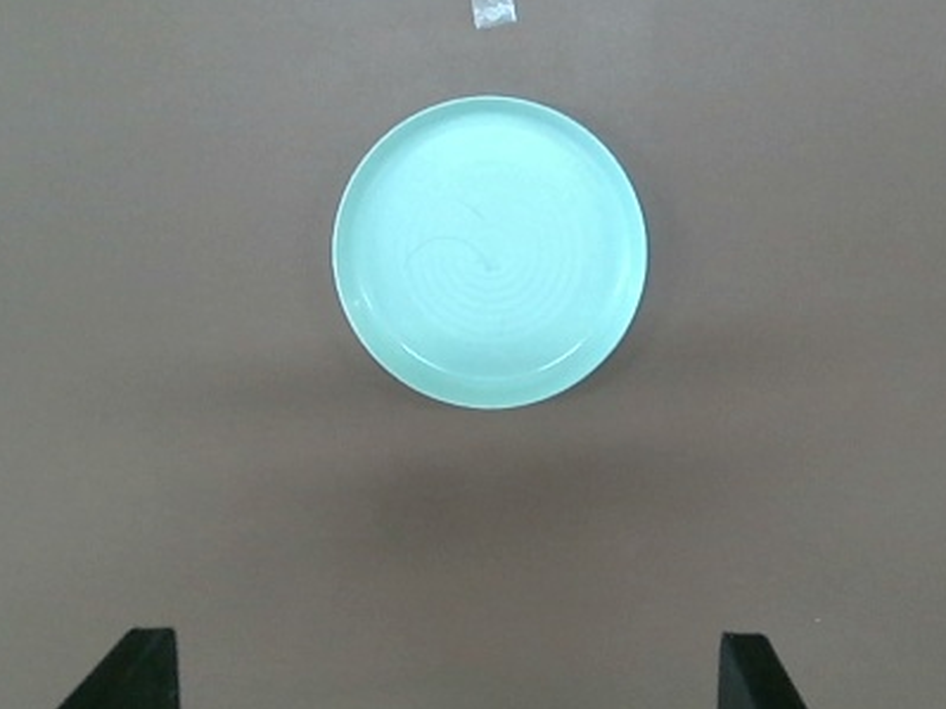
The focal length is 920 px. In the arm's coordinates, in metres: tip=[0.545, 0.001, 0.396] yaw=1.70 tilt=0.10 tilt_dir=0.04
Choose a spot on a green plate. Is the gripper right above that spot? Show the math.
Green plate: pixel (491, 250)
Where the gripper would land: (498, 288)
Error right in the picture ≈ -0.003 m
Error up in the picture ≈ 0.024 m
Picture right, in the arm's axes = (cos(yaw), sin(yaw)) = (cos(1.70), sin(1.70)) = (-0.129, 0.992)
Picture up, in the arm's axes = (-sin(yaw), cos(yaw)) = (-0.992, -0.129)
Move = error right × picture right + error up × picture up = -0.003 × (-0.129, 0.992) + 0.024 × (-0.992, -0.129) = (-0.023, -0.006) m
New position = tip + move = (0.545, 0.001) + (-0.023, -0.006) = (0.522, -0.005) m
Length of the move = √((-0.023)² + (-0.006)²) = 0.024 m
Lined up (within 0.02 m)? 0.024 ≥ 0.02, so no
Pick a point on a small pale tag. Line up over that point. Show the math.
Small pale tag: pixel (496, 3)
Where the gripper would land: (498, 288)
Error right in the picture ≈ 0.003 m
Error up in the picture ≈ 0.167 m
Picture right, in the arm's axes = (cos(yaw), sin(yaw)) = (cos(1.70), sin(1.70)) = (-0.129, 0.992)
Picture up, in the arm's axes = (-sin(yaw), cos(yaw)) = (-0.992, -0.129)
Move = error right × picture right + error up × picture up = 0.003 × (-0.129, 0.992) + 0.167 × (-0.992, -0.129) = (-0.166, -0.019) m
New position = tip + move = (0.545, 0.001) + (-0.166, -0.019) = (0.379, -0.018) m
Length of the move = √((-0.166)² + (-0.019)²) = 0.167 m
Lined up to begin with (within 0.02 m)? 0.167 ≥ 0.02, so no
